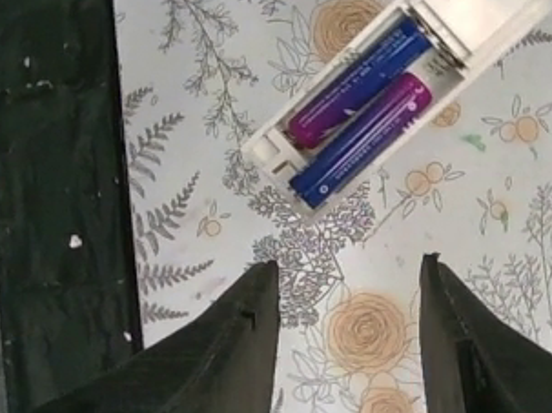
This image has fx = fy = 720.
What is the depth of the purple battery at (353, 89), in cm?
18.3
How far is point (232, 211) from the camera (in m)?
0.347
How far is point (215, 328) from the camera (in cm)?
10.4
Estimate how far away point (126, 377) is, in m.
0.086
